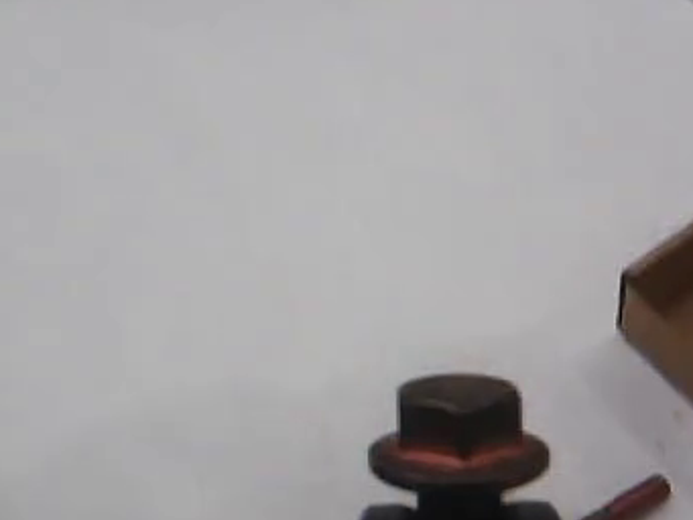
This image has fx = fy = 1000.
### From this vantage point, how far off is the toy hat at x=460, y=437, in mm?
104

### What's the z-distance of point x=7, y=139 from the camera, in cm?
63.8

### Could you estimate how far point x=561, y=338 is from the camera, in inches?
18.5

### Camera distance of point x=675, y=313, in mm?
459

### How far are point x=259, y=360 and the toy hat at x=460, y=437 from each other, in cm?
39.2

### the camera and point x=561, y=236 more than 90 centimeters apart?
No.

